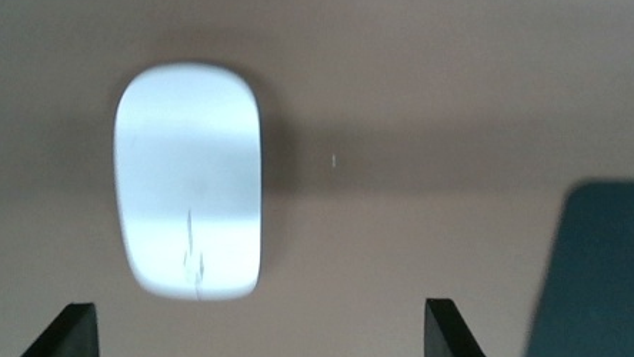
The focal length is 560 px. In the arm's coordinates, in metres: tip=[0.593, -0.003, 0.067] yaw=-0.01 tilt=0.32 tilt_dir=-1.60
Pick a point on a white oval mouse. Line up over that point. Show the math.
White oval mouse: pixel (187, 160)
Spot straight below the gripper: (274, 169)
Gap right in the image ≈ -0.034 m
Gap up in the image ≈ 0.014 m
Image right, in the arm's axes = (cos(yaw), sin(yaw)) = (cos(-0.01), sin(-0.01)) = (1.000, -0.010)
Image up, in the arm's axes = (-sin(yaw), cos(yaw)) = (0.010, 1.000)
Move = gap right · image right + gap up · image up = -0.034 · (1.000, -0.010) + 0.014 · (0.010, 1.000) = (-0.034, 0.014) m
New position = tip + move = (0.593, -0.003) + (-0.034, 0.014) = (0.559, 0.011) m
Distance to move = √((-0.034)² + 0.014²) = 0.037 m
Lined up before the move (within 0.02 m)? 0.037 ≥ 0.02, so no
